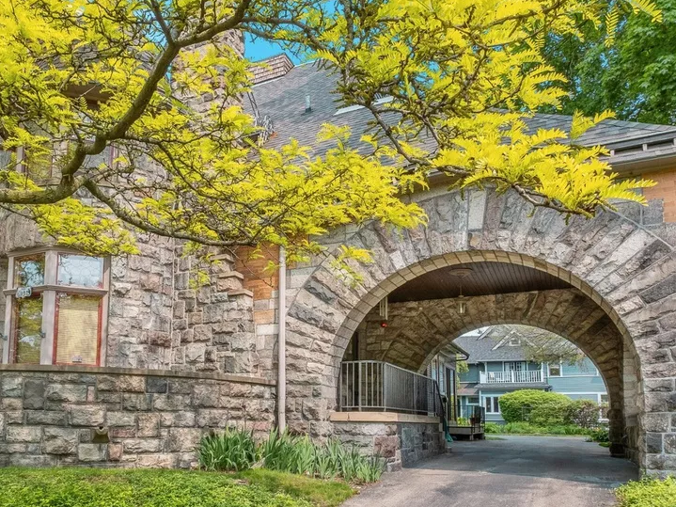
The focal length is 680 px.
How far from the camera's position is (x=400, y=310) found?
1569 centimetres

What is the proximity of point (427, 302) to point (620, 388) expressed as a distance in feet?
14.3

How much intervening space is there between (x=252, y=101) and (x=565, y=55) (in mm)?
7258

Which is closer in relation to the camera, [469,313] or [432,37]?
[432,37]

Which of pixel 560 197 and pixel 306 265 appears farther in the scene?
pixel 306 265

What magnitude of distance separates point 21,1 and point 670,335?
787cm

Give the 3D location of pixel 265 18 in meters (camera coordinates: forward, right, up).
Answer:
(4.06, -0.45, 1.44)

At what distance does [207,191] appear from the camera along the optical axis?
6083 mm

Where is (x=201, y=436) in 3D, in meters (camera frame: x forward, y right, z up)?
(8.96, -1.82, -2.42)

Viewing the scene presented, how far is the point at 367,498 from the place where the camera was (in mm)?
8215

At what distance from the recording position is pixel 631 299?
348 inches

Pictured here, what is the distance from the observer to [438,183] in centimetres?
972

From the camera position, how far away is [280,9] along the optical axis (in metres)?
4.23

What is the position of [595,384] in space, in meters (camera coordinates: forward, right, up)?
(48.66, 17.05, -8.67)

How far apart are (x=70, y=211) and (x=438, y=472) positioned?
6629mm

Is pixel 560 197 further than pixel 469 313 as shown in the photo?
No

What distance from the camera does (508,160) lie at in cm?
386

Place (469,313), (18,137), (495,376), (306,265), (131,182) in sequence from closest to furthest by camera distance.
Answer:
(18,137), (131,182), (306,265), (469,313), (495,376)

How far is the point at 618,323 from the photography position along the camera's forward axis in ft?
30.4

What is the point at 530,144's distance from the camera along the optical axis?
393 cm

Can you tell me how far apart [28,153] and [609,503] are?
23.7 ft

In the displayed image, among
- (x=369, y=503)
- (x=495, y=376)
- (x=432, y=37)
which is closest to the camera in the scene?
(x=432, y=37)

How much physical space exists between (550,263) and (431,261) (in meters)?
1.54
